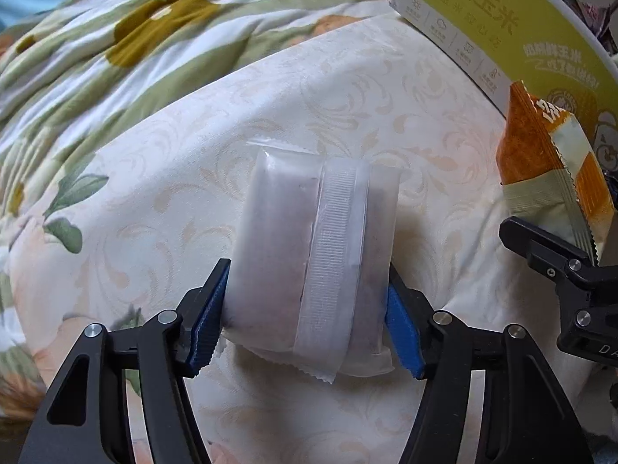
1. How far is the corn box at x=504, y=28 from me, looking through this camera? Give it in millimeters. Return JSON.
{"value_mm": 143}
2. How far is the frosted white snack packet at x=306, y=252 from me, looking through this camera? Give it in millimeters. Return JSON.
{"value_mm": 97}
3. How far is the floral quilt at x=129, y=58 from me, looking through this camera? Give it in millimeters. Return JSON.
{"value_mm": 388}
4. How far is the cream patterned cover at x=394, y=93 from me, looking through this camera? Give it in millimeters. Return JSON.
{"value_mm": 182}
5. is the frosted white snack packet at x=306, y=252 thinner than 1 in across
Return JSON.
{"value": false}
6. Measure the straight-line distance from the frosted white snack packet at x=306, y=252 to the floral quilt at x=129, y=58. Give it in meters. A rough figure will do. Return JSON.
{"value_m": 0.53}
